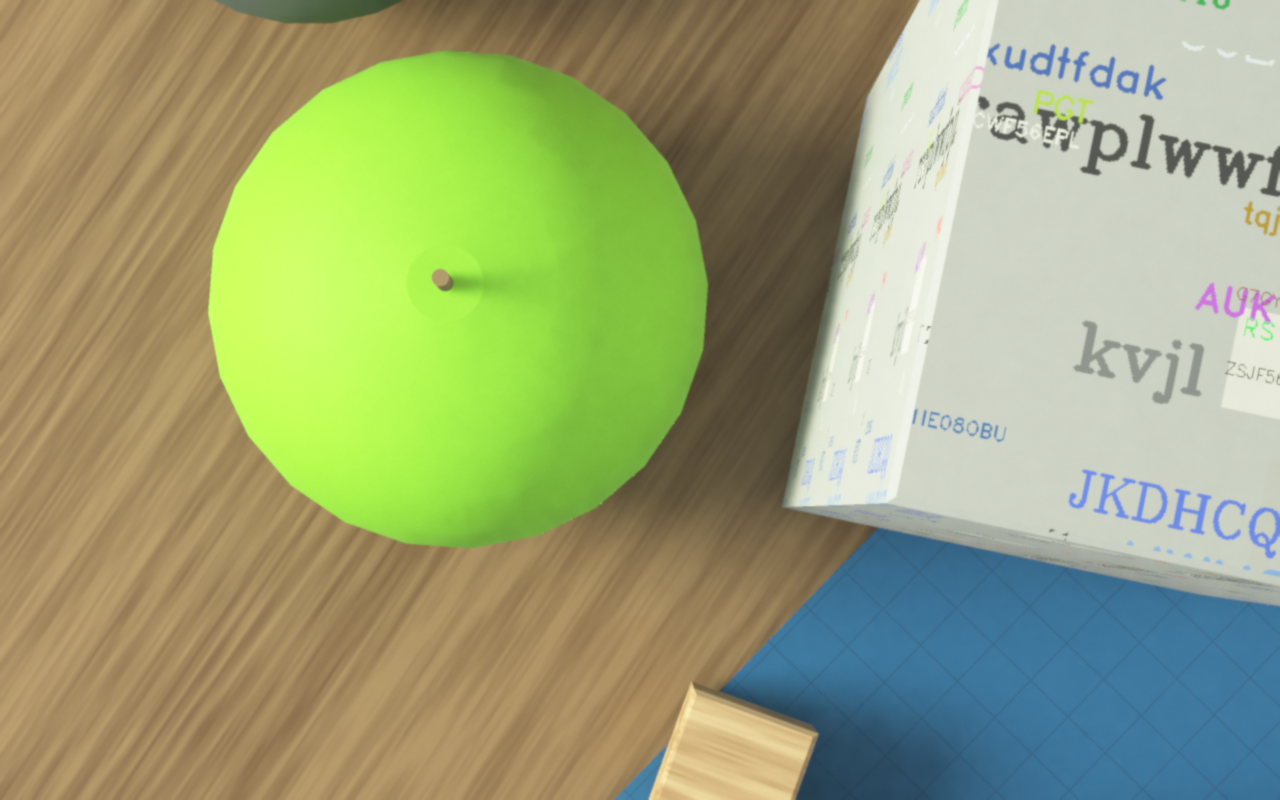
distance camera to the spot at pixel [354, 510] (cm):
44.9
the spot at pixel [1226, 21] distance from lens (cm):
28.7
lens-to-spot at pixel [144, 721] distance (cm):
49.8
viewer distance to the spot at pixel [1151, 670] (cm):
49.6
the spot at pixel [262, 186] range from camera (cm):
44.4
